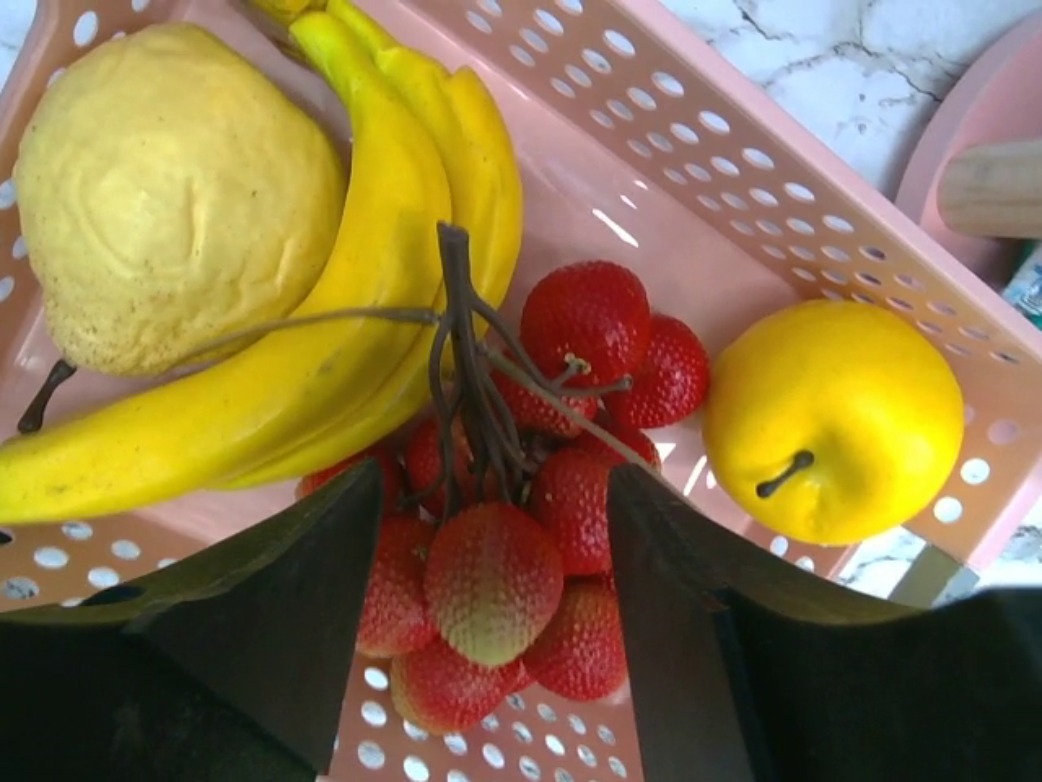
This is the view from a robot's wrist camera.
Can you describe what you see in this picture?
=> A pink perforated basket on a white marbled surface holds a bunch of bananas, a cluster of red bumpy fruits and two rounded yellow fruits, with dark gripper fingers in the foreground.
Planning a pinch grasp on the small red fruits at <489, 571>: how wide is it?
=> 1.4 in
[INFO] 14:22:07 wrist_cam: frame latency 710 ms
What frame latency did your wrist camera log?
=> 710 ms
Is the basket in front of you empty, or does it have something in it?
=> It has fruit in it.
